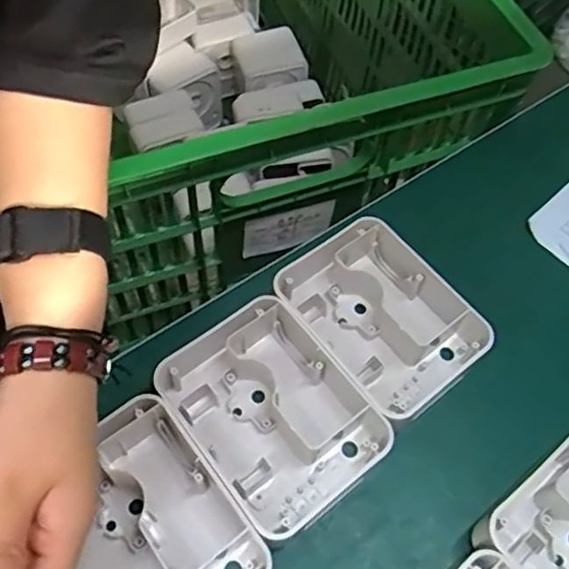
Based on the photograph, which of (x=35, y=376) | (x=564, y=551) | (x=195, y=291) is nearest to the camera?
(x=35, y=376)

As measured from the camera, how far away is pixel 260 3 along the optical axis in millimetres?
1061

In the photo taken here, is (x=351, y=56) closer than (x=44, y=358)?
No

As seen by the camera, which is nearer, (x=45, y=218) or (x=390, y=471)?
(x=45, y=218)

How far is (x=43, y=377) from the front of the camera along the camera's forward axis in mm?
280

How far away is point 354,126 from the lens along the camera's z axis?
0.481 m

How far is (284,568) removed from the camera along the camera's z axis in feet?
1.255

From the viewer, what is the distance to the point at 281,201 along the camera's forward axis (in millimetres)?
543

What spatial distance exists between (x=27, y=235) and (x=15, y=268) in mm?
18

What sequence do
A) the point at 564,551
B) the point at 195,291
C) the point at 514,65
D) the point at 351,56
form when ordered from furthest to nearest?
the point at 351,56
the point at 195,291
the point at 514,65
the point at 564,551

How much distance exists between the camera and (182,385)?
425 mm

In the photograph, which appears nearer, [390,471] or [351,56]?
[390,471]

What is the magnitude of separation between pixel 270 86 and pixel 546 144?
420mm

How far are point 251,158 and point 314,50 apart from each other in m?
0.526

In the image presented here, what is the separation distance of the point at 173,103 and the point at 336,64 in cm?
23.9

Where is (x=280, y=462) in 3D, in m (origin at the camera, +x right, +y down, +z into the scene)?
(-0.003, 0.111, 0.407)

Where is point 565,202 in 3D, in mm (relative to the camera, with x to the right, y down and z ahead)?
(236, -69, 527)

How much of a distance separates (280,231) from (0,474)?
1.167ft

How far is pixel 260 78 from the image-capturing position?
2.892ft

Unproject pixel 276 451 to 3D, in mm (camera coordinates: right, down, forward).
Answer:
(-5, 105, 411)

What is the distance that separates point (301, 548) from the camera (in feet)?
1.272

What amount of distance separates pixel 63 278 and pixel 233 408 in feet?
0.550

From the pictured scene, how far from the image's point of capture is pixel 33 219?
294 millimetres
